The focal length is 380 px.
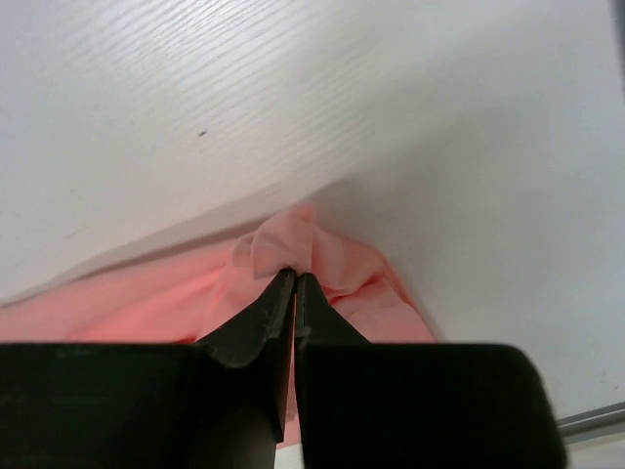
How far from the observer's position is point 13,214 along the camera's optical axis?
22.3 cm

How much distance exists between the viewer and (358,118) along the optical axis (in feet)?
0.63

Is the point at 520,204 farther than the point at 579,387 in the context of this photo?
No

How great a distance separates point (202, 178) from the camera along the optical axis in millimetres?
209

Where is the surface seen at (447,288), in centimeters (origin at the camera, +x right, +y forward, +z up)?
(8.4, 23.7, -3.0)

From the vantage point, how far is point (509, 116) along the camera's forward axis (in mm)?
189

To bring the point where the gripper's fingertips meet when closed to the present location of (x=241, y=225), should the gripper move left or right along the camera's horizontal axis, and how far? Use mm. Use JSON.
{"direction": "left", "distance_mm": 35}

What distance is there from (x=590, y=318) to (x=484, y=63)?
0.18 meters

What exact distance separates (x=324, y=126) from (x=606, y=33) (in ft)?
0.44

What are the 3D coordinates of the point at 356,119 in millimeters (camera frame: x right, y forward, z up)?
(22, 193, 61)

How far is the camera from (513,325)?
9.80 inches

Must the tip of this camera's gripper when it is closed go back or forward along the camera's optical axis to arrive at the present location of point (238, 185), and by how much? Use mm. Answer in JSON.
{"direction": "forward", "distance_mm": 61}

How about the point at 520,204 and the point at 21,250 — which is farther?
the point at 21,250

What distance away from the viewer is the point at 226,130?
0.20m

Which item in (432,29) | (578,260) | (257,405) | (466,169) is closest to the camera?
(257,405)

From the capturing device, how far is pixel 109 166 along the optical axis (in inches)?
8.19

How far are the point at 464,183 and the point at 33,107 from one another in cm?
22.9

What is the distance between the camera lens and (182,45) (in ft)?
0.59

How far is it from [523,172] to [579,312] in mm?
109

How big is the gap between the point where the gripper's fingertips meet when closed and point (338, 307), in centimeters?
7.7

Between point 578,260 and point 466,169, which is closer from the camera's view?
point 466,169

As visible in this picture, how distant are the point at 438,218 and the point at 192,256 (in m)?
0.14

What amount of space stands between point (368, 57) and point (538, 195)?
0.12m

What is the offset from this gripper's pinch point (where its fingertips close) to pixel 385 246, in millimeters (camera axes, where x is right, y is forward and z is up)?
(49, 76, 13)

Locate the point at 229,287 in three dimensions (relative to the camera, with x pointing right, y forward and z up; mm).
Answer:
(-49, 223, -28)

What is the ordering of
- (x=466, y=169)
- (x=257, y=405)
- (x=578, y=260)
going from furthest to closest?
(x=578, y=260)
(x=466, y=169)
(x=257, y=405)

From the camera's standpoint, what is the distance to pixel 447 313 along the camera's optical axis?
24.6 cm
